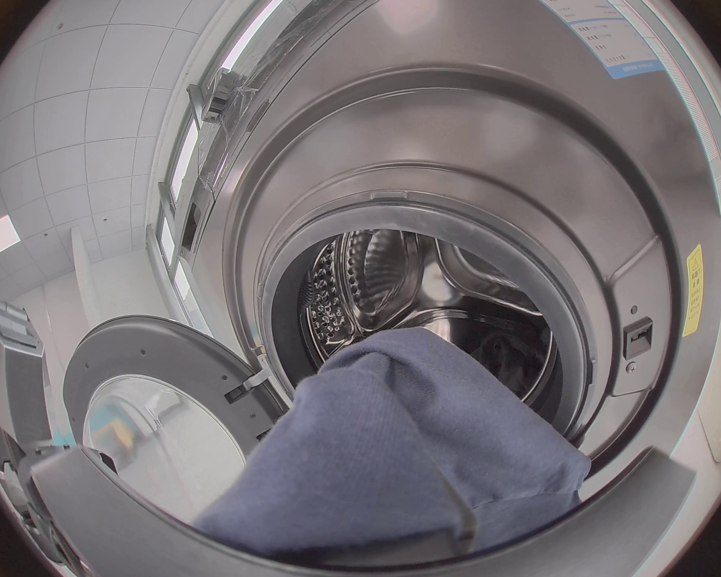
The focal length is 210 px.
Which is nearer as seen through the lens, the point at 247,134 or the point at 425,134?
the point at 425,134

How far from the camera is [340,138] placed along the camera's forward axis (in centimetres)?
11.7

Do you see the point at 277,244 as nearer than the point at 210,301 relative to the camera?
Yes

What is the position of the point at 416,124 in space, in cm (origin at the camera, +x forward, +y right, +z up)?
(9.3, 3.1, 9.0)

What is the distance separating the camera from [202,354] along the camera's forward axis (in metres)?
0.235

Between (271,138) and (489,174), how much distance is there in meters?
0.161

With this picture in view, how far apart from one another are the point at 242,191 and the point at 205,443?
0.343 m

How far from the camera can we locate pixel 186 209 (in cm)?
26.0

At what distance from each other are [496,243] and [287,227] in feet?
0.519

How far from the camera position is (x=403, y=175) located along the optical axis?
0.110m

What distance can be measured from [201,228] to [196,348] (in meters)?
0.169

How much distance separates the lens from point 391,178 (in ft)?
0.376

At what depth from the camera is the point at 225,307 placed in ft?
0.951

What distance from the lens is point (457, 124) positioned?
0.083 metres

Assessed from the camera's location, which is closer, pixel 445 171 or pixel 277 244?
pixel 445 171

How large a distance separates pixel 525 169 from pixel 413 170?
61 millimetres

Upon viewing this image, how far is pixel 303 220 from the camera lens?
15.8 centimetres

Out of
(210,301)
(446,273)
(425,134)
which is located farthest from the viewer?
(446,273)

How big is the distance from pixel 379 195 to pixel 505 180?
0.071 metres

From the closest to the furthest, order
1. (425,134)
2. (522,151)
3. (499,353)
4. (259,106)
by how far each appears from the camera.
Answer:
(522,151)
(425,134)
(259,106)
(499,353)

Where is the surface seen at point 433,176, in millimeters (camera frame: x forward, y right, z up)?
(103, 40, 62)

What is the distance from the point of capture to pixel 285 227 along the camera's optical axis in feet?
0.567

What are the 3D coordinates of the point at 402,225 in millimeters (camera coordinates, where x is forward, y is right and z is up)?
(117, 24, 37)
